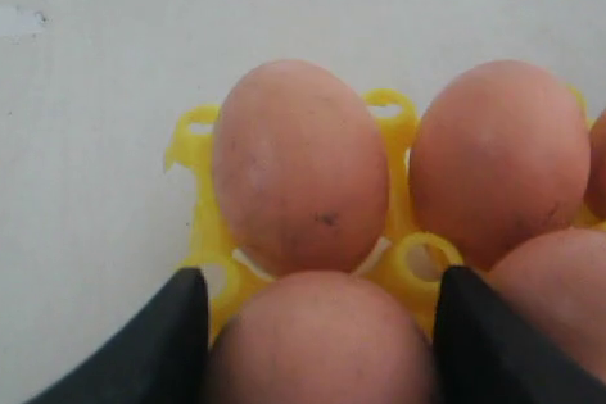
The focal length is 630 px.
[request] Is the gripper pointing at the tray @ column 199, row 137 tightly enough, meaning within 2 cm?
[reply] No
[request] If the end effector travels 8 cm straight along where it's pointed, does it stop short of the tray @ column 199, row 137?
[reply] No
